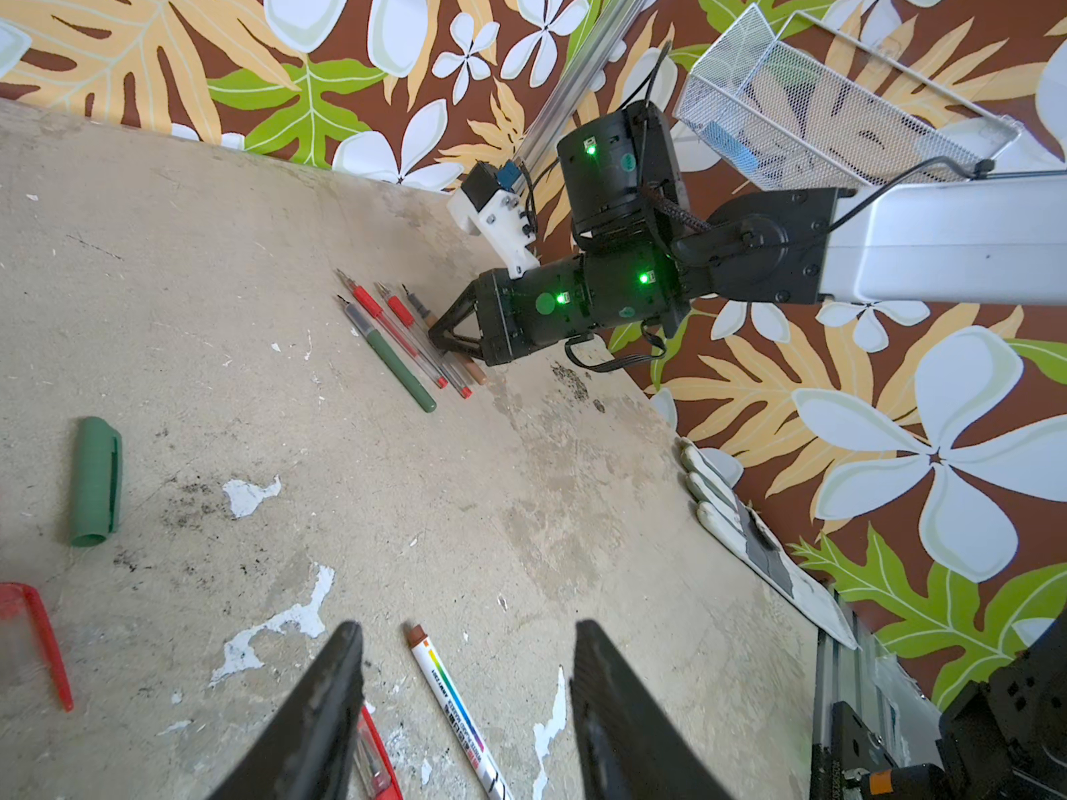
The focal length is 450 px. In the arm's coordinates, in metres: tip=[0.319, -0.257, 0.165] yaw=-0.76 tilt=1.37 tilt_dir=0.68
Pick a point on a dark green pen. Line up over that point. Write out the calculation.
Dark green pen: pixel (361, 323)
Where the gripper would land: (267, 794)
Error right in the image ≈ -0.021 m, after correcting for the viewing angle (in raw pixels, the point is right of the landing spot)
Error up in the image ≈ 0.282 m
Image right, in the arm's axes = (cos(yaw), sin(yaw)) = (cos(-0.76), sin(-0.76)) = (0.725, -0.689)
Image up, in the arm's axes = (-sin(yaw), cos(yaw)) = (0.689, 0.725)
Move = error right · image right + error up · image up = -0.021 · (0.725, -0.689) + 0.282 · (0.689, 0.725) = (0.179, 0.219) m
New position = tip + move = (0.319, -0.257) + (0.179, 0.219) = (0.498, -0.038) m
Distance to move = √(0.179² + 0.219²) = 0.283 m
Lined up before the move (within 0.02 m)? 0.283 ≥ 0.02, so no
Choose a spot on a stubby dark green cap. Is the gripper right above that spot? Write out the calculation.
Stubby dark green cap: pixel (97, 457)
Where the gripper would land: (267, 794)
Error right in the image ≈ -0.116 m
Error up in the image ≈ 0.100 m
Image right, in the arm's axes = (cos(yaw), sin(yaw)) = (cos(-0.76), sin(-0.76)) = (0.725, -0.689)
Image up, in the arm's axes = (-sin(yaw), cos(yaw)) = (0.689, 0.725)
Move = error right · image right + error up · image up = -0.116 · (0.725, -0.689) + 0.100 · (0.689, 0.725) = (-0.015, 0.152) m
New position = tip + move = (0.319, -0.257) + (-0.015, 0.152) = (0.304, -0.105) m
Distance to move = √((-0.015)² + 0.152²) = 0.153 m
Lined up (within 0.02 m)? 0.153 ≥ 0.02, so no
